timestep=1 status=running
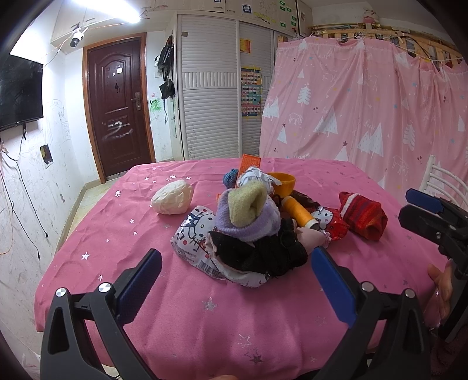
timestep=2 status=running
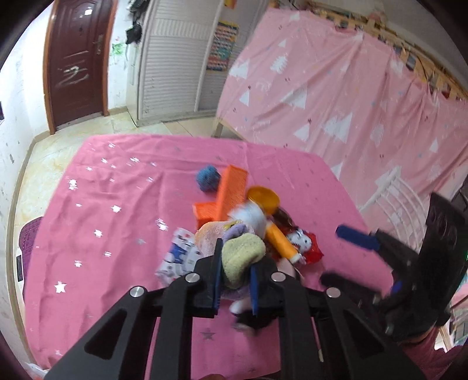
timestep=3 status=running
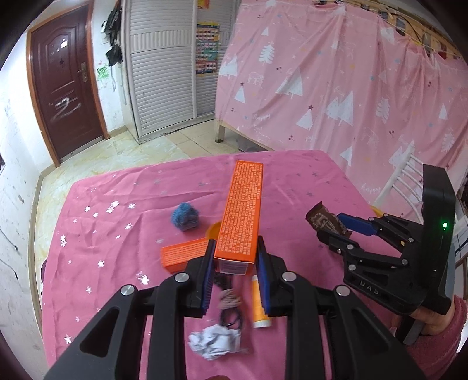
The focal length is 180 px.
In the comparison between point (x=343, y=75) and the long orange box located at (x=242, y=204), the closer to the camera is the long orange box located at (x=242, y=204).
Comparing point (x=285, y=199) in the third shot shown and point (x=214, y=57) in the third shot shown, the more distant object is point (x=214, y=57) in the third shot shown.
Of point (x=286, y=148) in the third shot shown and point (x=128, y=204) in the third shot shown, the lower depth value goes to point (x=128, y=204) in the third shot shown.
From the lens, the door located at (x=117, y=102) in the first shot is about 1761 mm away.
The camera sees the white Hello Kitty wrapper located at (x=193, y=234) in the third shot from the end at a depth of 161 mm.
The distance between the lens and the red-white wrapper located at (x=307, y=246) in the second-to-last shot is 196 mm.
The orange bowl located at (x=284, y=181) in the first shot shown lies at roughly 204 mm from the camera.
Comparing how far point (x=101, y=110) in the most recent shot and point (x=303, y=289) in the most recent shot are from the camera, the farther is point (x=101, y=110) in the most recent shot.
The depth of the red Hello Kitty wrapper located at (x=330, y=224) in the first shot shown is 170 mm.
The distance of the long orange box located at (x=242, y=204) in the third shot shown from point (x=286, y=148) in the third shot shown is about 1238 mm.
